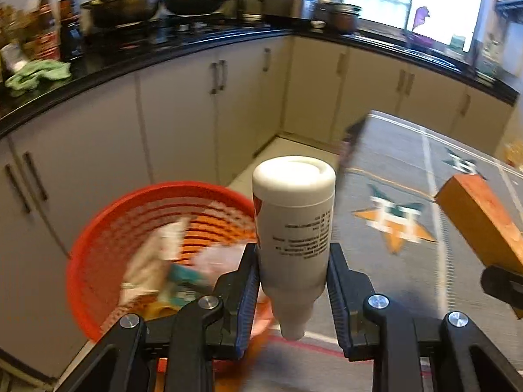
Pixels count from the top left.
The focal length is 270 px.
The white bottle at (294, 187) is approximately 27 mm in width.
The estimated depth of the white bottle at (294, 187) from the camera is 84 mm.
